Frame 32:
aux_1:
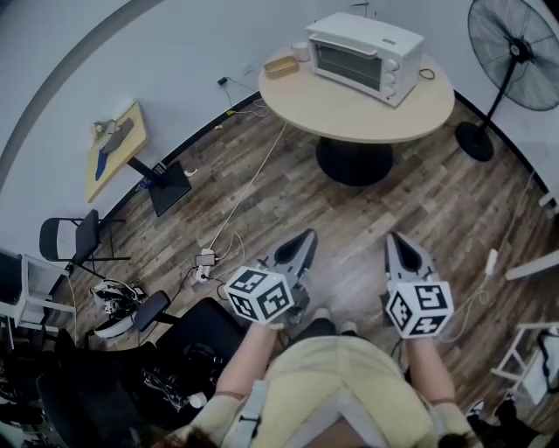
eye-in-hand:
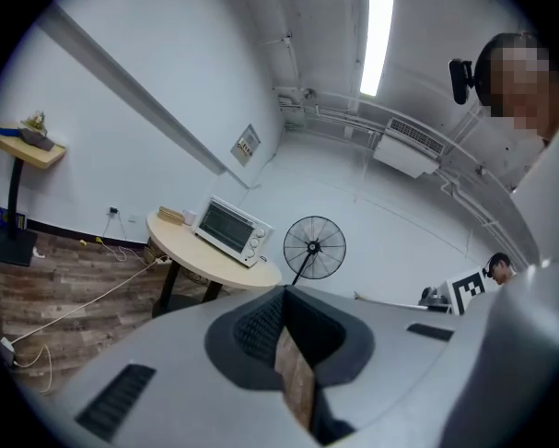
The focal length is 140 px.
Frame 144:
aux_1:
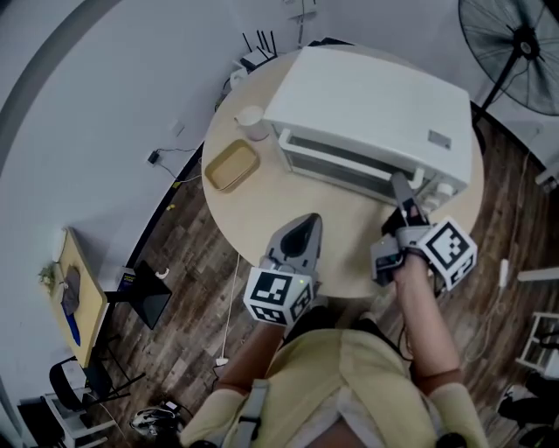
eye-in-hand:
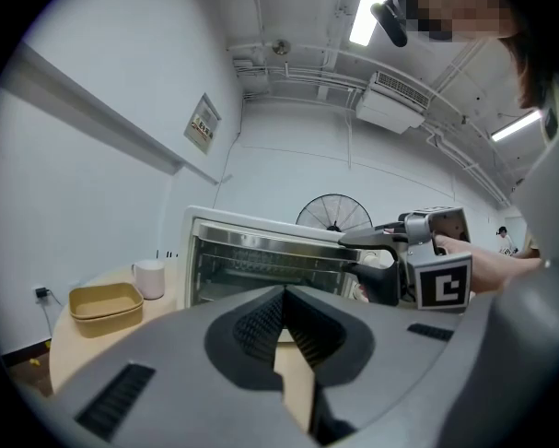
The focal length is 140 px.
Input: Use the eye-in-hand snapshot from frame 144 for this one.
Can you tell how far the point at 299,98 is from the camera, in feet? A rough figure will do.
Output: 6
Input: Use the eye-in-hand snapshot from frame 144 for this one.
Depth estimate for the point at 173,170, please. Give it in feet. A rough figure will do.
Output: 4
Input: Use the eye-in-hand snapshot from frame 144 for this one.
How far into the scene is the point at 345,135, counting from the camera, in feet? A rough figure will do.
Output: 6
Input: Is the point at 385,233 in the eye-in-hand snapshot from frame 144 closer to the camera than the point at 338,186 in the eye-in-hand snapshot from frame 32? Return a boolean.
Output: True
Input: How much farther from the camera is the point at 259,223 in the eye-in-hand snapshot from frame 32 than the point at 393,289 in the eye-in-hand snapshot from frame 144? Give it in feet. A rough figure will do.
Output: 2
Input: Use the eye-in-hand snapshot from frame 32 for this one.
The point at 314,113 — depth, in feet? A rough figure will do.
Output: 6
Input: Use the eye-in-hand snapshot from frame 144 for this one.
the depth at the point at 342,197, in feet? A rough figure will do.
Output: 4
